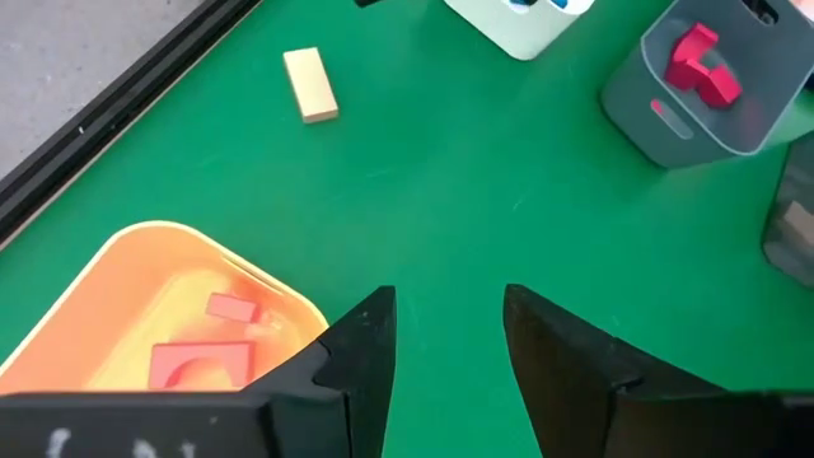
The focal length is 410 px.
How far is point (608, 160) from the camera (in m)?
0.417
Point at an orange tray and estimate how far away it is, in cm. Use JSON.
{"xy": [131, 309], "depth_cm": 27.6}
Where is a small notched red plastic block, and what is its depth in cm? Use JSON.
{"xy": [230, 307], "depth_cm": 28.0}
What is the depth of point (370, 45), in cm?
37.9
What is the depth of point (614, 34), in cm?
45.0
